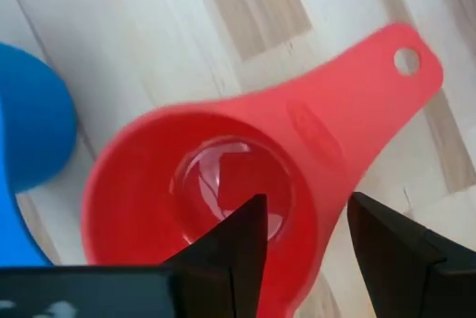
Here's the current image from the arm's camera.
To widen the gap between the red measuring cup at column 286, row 142 and the light blue cup at column 29, row 127 by moving only the light blue cup at column 29, row 127, should it be shoved right or left in the image?
left
Does nudging the red measuring cup at column 286, row 142 on its left side, as the camera sees it, move it closer or farther, relative to the light blue cup at column 29, row 127?
farther
